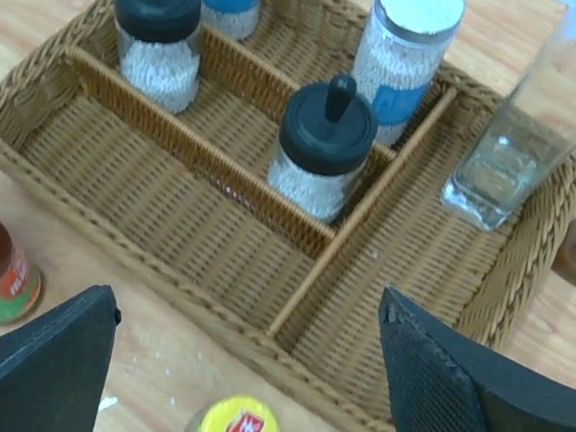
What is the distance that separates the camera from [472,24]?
590mm

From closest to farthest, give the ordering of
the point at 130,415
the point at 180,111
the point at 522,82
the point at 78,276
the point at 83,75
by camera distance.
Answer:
the point at 522,82 < the point at 130,415 < the point at 78,276 < the point at 83,75 < the point at 180,111

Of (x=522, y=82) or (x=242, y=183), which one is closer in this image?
(x=522, y=82)

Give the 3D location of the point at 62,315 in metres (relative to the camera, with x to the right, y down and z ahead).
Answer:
(-0.048, 0.021, 0.118)

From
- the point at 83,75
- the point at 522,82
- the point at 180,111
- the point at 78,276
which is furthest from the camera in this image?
the point at 180,111

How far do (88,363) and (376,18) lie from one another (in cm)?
32.0

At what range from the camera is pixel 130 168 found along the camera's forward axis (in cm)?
45.9

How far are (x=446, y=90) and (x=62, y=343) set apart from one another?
434 millimetres

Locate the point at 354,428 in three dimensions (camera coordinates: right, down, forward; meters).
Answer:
(0.040, 0.130, 0.350)

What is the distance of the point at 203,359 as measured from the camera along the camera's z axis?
415 mm

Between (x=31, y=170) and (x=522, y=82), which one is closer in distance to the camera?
(x=522, y=82)

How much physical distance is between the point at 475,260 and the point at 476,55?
0.732ft

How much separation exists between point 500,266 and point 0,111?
1.309 ft

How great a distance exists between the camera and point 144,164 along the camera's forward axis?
18.21 inches

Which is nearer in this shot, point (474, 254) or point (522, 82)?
point (522, 82)

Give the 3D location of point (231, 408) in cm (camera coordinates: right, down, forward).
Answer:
(-2.2, 7.6, 22.3)

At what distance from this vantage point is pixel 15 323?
404 millimetres

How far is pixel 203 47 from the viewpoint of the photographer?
1.590 ft

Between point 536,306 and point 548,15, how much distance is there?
32.2cm

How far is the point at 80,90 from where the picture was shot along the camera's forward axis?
0.480 metres

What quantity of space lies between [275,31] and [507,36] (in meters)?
0.238

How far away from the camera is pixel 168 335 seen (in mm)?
418

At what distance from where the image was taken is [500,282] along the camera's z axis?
17.09 inches
